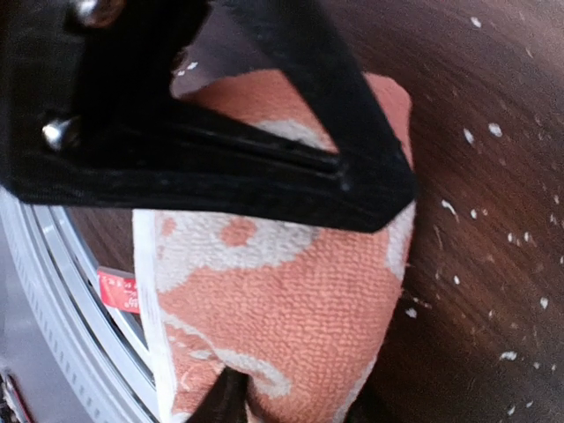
From the look of it, point (194, 284) is 2.7 inches from the camera.
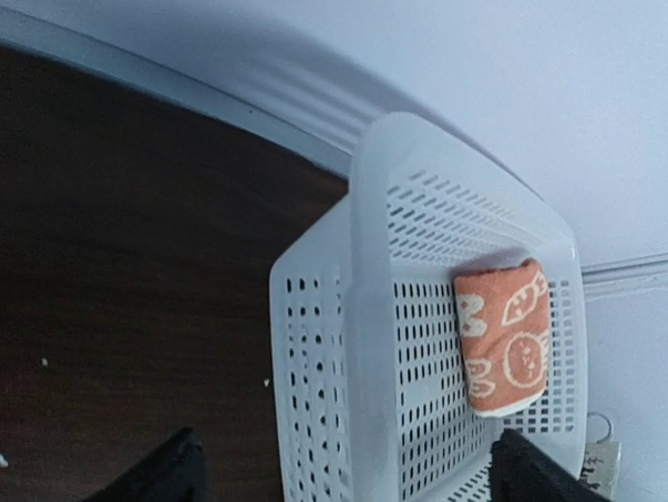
From the look of it, point (543, 461) is 2.6 inches from the camera.
